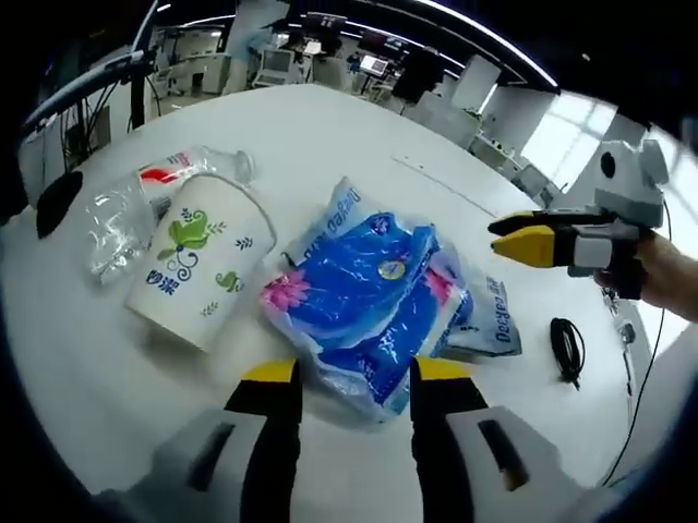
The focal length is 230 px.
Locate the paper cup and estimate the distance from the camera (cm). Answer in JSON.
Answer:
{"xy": [196, 262], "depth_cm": 8.3}

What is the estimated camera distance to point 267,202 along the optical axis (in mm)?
202

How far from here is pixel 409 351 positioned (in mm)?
133

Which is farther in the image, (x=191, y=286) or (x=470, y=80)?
(x=470, y=80)

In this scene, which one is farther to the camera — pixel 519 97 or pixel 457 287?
pixel 519 97

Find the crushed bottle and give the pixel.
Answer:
(164, 180)

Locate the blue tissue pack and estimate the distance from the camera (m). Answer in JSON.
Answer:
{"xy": [365, 300], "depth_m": 0.134}

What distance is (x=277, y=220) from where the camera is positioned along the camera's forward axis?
0.190m

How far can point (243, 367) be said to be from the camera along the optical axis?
0.356 feet

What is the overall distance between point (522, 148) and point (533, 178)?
171.2cm

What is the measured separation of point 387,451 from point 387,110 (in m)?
1.016

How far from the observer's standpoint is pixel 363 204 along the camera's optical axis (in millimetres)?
213

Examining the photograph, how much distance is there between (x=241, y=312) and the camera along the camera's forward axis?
12.9 centimetres

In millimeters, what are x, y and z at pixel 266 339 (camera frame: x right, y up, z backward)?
(-54, -48, -125)

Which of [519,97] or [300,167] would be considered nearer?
[300,167]

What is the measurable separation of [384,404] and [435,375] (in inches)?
1.50

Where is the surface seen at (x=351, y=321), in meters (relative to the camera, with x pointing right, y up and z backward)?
(-0.003, -0.034, -0.121)

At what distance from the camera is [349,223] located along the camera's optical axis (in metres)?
0.193

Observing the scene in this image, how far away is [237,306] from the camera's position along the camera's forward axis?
0.428 ft

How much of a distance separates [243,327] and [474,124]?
5.549 ft
